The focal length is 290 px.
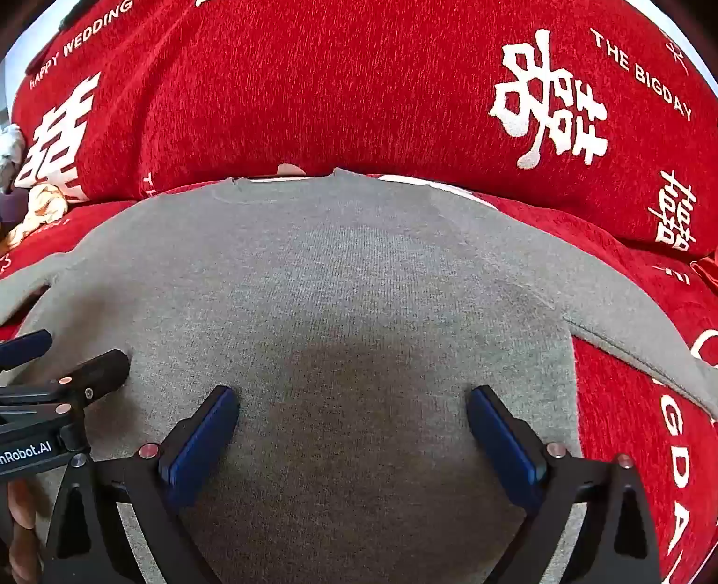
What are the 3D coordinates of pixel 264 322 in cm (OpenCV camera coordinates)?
(-4.7, 1.5, 13.7)

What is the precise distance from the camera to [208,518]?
0.223ft

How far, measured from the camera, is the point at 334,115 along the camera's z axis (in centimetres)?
28.3

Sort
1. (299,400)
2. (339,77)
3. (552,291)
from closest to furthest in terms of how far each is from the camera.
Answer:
(299,400), (552,291), (339,77)

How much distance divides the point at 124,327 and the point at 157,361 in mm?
44

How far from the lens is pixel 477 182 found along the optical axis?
330 millimetres

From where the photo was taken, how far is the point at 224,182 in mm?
307

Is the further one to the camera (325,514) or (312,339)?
(312,339)

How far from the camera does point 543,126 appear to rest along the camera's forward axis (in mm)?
250

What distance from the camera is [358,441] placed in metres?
0.095

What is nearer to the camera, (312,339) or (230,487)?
(230,487)

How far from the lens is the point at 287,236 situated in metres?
0.202

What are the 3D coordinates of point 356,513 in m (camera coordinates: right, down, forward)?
(0.000, 0.074, 0.076)

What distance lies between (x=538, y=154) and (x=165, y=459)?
411 millimetres

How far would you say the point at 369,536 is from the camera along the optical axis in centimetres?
6.9

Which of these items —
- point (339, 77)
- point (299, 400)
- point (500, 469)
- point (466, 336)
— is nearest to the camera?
point (500, 469)

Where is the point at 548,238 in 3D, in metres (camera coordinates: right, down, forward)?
(0.179, -0.054, 0.227)

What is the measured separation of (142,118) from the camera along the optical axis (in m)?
0.283

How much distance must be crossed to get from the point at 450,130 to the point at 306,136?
0.548 feet

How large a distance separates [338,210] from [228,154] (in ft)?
0.687

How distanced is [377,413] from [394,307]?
0.188ft

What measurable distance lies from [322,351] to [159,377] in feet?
0.267

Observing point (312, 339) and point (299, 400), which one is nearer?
point (299, 400)
